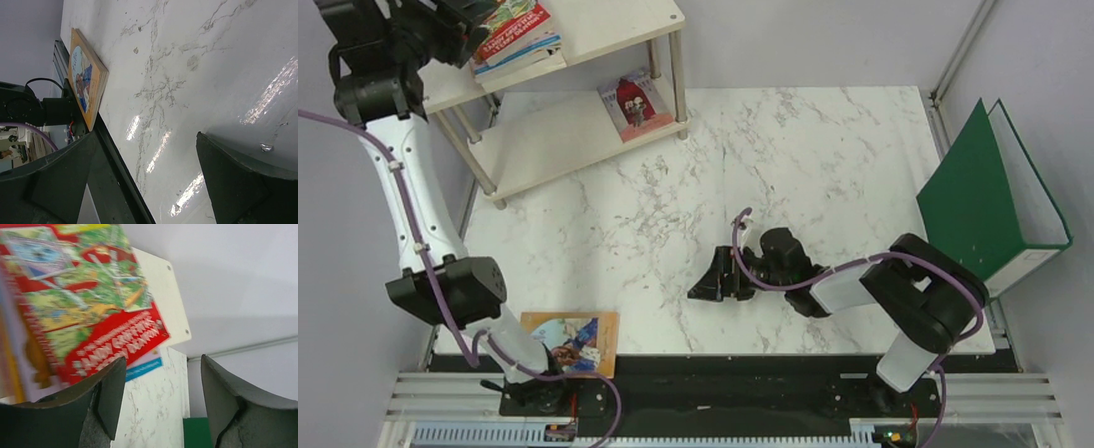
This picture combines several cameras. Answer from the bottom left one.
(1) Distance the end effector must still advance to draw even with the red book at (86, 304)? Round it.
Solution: 5 cm
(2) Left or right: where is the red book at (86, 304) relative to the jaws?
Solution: Left
